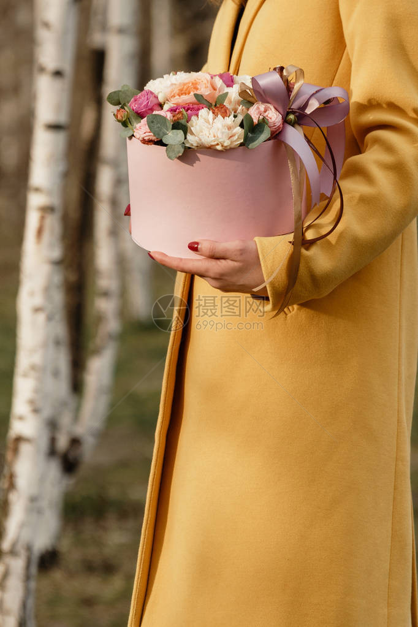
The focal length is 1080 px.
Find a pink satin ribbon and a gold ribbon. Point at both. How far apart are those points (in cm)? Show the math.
Pink satin ribbon: at (304, 148), depth ≈ 121.9 cm
Gold ribbon: at (296, 227), depth ≈ 122.1 cm
Gap across the image ≈ 8.9 cm
Depth gap = 122.1 - 121.9 = 0.2 cm
Straight-line distance = √(gap across the image² + depth gap²) = √(8.9² + 0.2²) = 8.9 cm
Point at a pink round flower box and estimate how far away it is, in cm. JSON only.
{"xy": [208, 195], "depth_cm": 126.1}
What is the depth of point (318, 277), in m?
1.237
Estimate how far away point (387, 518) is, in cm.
136.9
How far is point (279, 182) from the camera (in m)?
1.262
